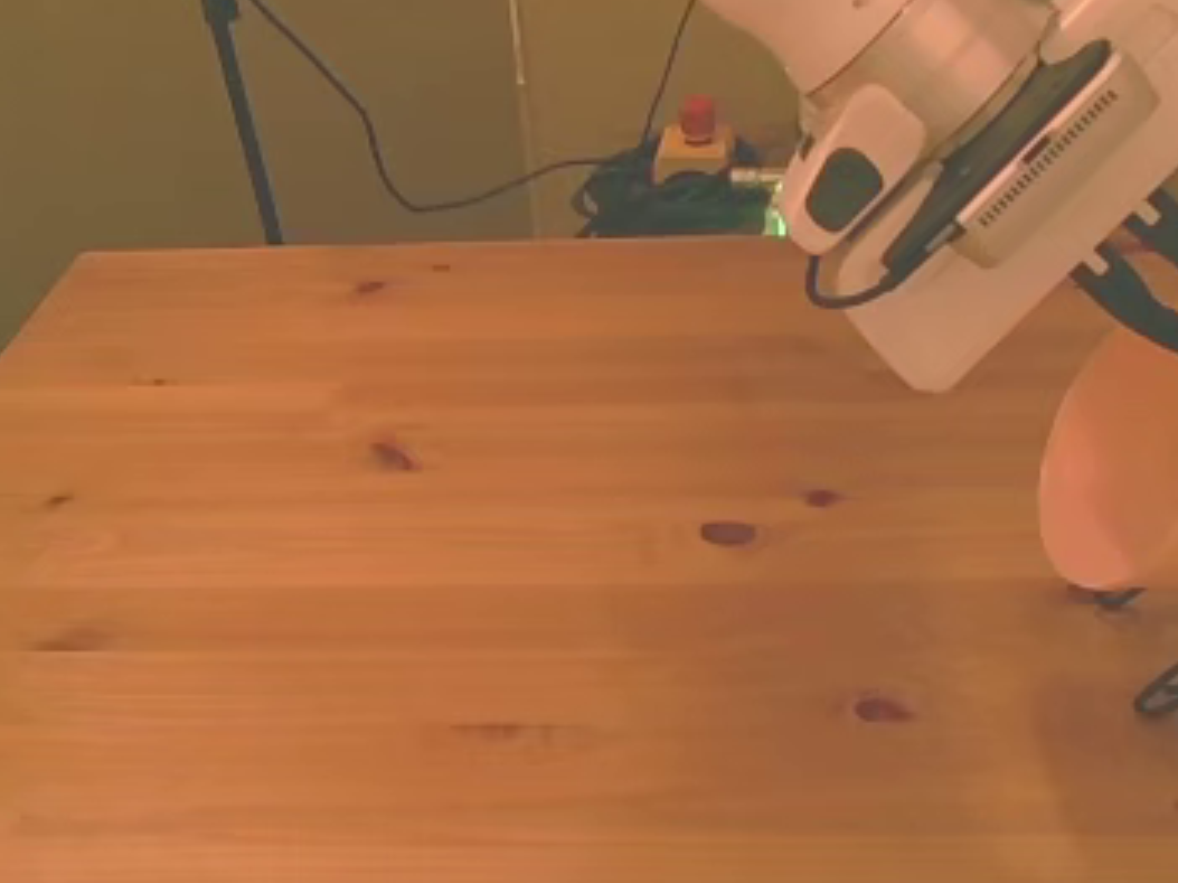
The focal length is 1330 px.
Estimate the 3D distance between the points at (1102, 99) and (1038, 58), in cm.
2.8
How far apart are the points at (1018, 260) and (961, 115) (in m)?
0.071
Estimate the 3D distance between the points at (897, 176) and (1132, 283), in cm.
11.2
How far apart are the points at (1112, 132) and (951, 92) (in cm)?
7.3
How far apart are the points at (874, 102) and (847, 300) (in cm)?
8.1
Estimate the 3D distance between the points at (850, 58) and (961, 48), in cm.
4.1
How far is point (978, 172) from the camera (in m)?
0.514
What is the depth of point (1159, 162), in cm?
50.8
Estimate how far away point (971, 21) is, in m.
0.472
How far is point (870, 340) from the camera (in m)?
0.530
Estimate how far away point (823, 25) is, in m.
0.479
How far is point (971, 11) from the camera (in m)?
0.472
